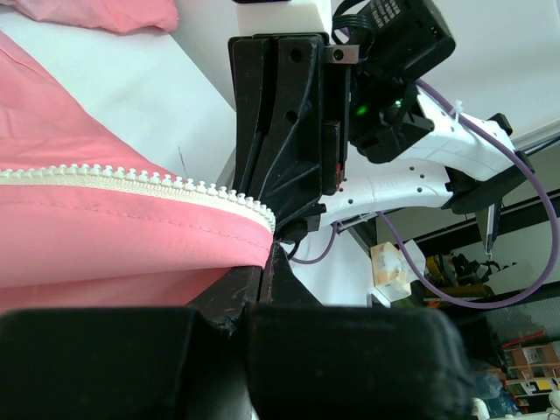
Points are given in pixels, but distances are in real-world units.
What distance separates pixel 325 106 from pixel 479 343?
161.48 inches

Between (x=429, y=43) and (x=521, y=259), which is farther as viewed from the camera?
(x=521, y=259)

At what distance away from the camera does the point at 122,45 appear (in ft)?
1.72

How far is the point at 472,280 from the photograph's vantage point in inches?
158.56

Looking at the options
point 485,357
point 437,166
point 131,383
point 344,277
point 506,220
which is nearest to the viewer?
point 131,383

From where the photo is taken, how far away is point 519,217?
302.5cm

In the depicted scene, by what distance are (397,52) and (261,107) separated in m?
0.12

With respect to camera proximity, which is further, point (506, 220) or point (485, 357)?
point (485, 357)

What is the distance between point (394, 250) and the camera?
97.2 cm

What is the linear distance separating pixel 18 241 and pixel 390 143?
0.29 meters

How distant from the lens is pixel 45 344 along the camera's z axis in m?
0.03

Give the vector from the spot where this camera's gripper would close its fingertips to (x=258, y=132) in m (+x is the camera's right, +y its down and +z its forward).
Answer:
(-0.006, -0.064, 0.052)

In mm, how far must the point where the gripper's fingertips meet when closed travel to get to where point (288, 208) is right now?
77

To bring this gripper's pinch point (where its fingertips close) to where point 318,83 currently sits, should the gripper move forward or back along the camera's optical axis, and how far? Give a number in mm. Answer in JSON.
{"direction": "forward", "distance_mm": 49}

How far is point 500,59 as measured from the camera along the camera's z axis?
1.905 ft

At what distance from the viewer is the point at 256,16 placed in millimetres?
203

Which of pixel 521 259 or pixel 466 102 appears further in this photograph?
pixel 521 259

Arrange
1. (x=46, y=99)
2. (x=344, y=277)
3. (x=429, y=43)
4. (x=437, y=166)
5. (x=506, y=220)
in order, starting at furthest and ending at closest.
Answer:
(x=506, y=220) → (x=344, y=277) → (x=437, y=166) → (x=46, y=99) → (x=429, y=43)

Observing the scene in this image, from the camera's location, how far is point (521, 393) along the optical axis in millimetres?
3508

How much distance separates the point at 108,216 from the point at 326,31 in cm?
16.6

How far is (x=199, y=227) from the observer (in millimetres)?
104

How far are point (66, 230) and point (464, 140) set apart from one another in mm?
394

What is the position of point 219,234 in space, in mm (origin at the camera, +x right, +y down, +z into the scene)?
(-19, 6, 105)

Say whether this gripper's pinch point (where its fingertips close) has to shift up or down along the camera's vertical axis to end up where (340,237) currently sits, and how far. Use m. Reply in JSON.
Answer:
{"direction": "down", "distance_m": 0.045}

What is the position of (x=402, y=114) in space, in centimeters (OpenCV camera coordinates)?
(10.8, -8.8, 30.3)

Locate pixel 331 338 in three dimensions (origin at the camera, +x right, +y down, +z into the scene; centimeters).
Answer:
(0.5, 1.2, 3.2)

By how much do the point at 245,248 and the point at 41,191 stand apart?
2.39 inches
